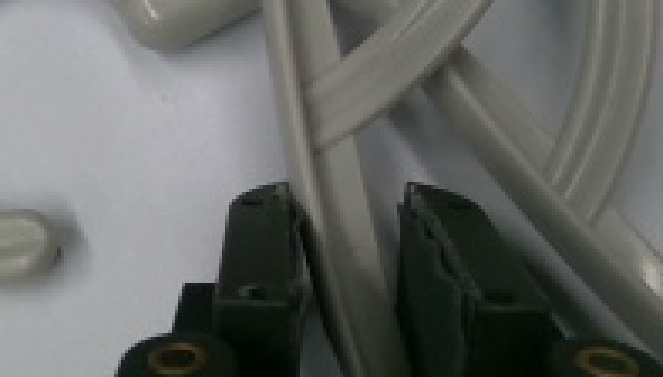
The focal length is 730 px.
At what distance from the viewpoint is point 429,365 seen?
0.254 ft

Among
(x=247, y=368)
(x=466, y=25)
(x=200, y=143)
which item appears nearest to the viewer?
(x=247, y=368)

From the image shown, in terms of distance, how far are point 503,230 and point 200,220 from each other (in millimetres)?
47

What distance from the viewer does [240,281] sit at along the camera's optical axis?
0.232ft

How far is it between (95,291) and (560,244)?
70 millimetres

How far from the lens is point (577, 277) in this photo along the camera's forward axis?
96 millimetres

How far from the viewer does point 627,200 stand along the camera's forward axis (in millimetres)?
116

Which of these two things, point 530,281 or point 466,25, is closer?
point 530,281

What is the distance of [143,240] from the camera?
116 millimetres

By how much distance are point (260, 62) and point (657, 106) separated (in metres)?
0.07

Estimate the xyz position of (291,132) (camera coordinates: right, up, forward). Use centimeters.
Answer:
(-0.5, 0.6, 8.4)

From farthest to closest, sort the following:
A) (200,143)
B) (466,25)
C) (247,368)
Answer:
1. (200,143)
2. (466,25)
3. (247,368)

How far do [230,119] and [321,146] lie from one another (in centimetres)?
4.0

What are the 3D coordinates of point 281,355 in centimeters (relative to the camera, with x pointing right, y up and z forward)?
(-0.5, -1.5, 6.8)

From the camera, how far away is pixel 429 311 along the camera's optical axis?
3.08 inches

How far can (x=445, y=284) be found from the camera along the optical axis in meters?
0.07

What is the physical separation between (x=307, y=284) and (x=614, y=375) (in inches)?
1.46

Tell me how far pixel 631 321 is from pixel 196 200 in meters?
0.07

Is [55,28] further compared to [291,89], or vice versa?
[55,28]

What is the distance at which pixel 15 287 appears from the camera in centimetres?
11.4

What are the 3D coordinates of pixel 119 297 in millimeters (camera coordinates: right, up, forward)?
(-34, -17, 113)

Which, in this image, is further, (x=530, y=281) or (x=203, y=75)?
(x=203, y=75)

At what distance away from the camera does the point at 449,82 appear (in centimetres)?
10.8
